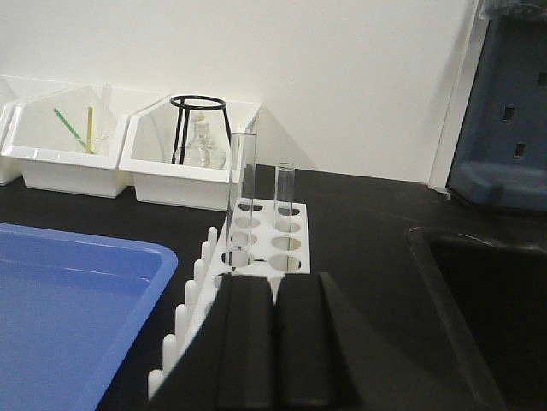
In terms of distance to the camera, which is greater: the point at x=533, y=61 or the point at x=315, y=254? the point at x=533, y=61
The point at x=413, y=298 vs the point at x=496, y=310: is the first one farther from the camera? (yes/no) no
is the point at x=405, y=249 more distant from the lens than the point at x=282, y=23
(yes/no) no
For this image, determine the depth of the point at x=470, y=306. approx. 0.594 metres
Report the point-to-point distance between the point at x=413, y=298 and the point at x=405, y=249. approx. 0.102 metres
